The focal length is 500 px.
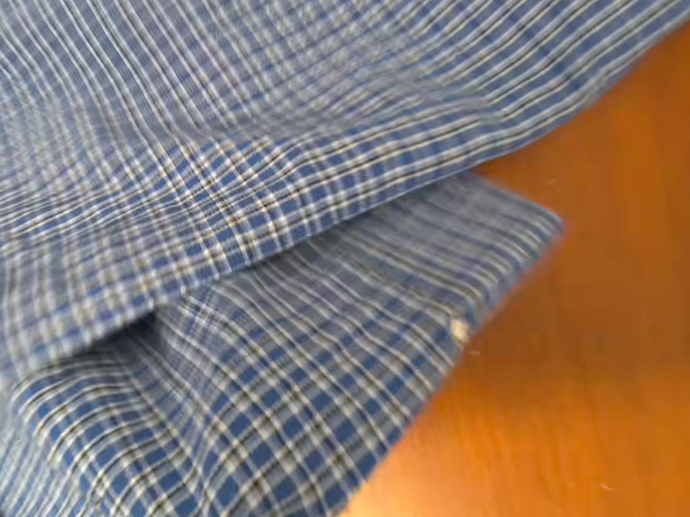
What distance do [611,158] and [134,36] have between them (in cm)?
16.4

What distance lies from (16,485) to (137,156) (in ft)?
0.36

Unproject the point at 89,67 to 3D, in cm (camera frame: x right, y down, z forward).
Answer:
(-8.8, -6.2, 16.3)

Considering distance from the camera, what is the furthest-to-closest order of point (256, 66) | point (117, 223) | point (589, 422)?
point (589, 422) → point (256, 66) → point (117, 223)

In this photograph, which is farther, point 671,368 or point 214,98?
point 671,368

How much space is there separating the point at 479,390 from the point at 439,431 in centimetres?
1.9

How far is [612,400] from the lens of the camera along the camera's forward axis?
0.617ft

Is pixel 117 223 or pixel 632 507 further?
pixel 632 507

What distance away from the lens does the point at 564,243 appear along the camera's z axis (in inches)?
7.51

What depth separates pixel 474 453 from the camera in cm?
18.4

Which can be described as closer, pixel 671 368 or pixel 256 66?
pixel 256 66

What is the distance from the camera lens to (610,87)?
7.55 inches

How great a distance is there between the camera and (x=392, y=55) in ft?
0.56

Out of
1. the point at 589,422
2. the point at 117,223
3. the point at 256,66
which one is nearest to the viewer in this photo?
the point at 117,223

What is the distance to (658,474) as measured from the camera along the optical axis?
18.7 cm

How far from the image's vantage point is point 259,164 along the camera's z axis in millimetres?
148

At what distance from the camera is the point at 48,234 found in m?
0.15

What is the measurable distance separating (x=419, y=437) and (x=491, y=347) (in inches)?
1.51

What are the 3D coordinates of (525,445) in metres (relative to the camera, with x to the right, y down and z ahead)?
(0.058, 0.060, 0.185)

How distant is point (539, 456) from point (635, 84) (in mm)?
120

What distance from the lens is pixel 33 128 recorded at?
15.8 cm

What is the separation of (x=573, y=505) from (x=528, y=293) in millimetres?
68

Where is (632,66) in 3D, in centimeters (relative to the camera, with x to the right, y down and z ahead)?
(8.9, -5.7, 19.2)
